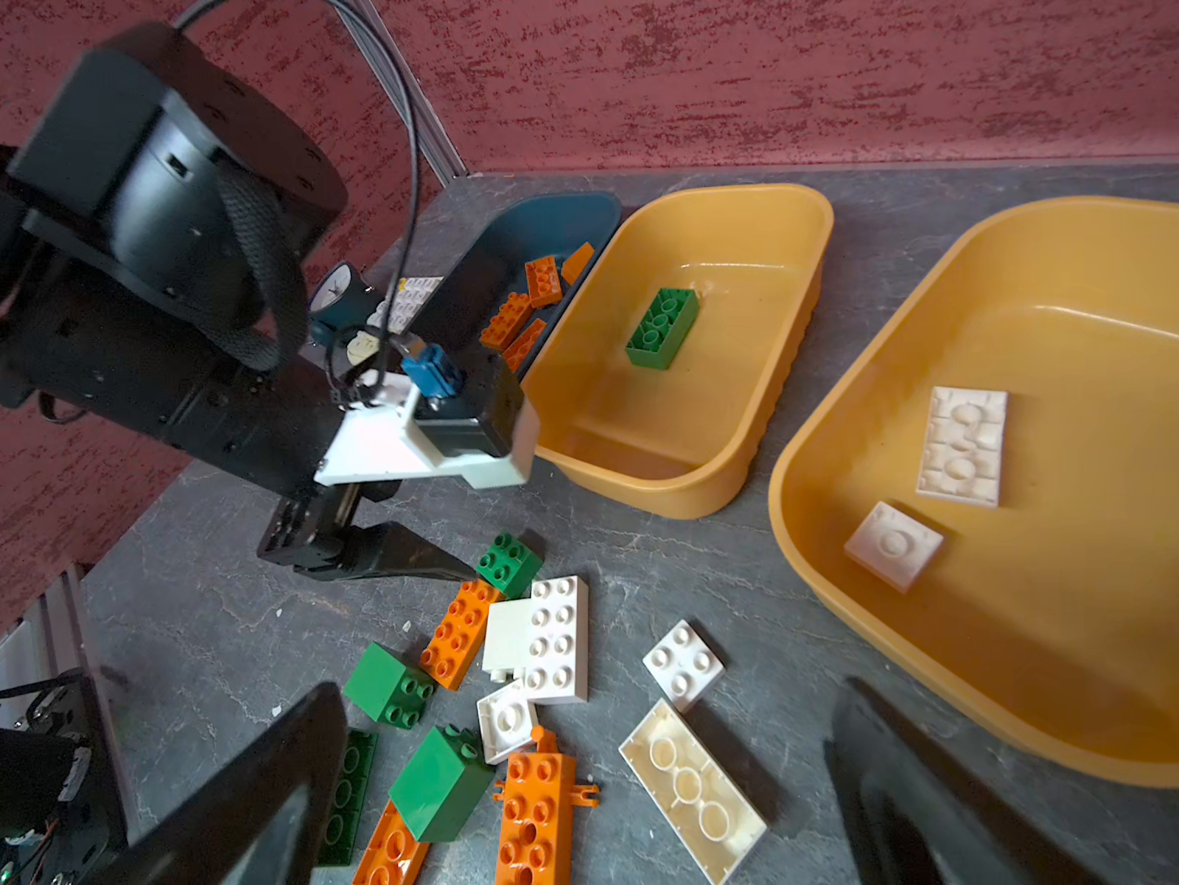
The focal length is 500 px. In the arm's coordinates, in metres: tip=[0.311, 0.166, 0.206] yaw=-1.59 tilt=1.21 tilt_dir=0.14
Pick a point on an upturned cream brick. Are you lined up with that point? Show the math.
Upturned cream brick: pixel (692, 790)
Where the gripper would land if it went straight down: (732, 815)
Offset right in the image ≈ -0.016 m
Offset up in the image ≈ 0.010 m
Image right, in the arm's axes = (cos(yaw), sin(yaw)) = (cos(-1.59), sin(-1.59)) = (-0.019, -1.000)
Image up, in the arm's axes = (-sin(yaw), cos(yaw)) = (1.000, -0.019)
Move = offset right · image right + offset up · image up = -0.016 · (-0.019, -1.000) + 0.010 · (1.000, -0.019) = (0.010, 0.016) m
Target = tip + move = (0.311, 0.166) + (0.010, 0.016) = (0.321, 0.182) m
Distance to move = √(0.010² + 0.016²) = 0.019 m
Lined up (within 0.02 m)? 0.019 < 0.02, so yes
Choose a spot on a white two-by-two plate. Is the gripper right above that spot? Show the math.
White two-by-two plate: pixel (682, 664)
Where the gripper would land if it went straight down: (732, 815)
Offset right in the image ≈ -0.015 m
Offset up in the image ≈ 0.063 m
Image right, in the arm's axes = (cos(yaw), sin(yaw)) = (cos(-1.59), sin(-1.59)) = (-0.019, -1.000)
Image up, in the arm's axes = (-sin(yaw), cos(yaw)) = (1.000, -0.019)
Move = offset right · image right + offset up · image up = -0.015 · (-0.019, -1.000) + 0.063 · (1.000, -0.019) = (0.063, 0.014) m
Target = tip + move = (0.311, 0.166) + (0.063, 0.014) = (0.374, 0.180) m
Distance to move = √(0.063² + 0.014²) = 0.065 m
Lined up (within 0.02 m)? 0.065 ≥ 0.02, so no
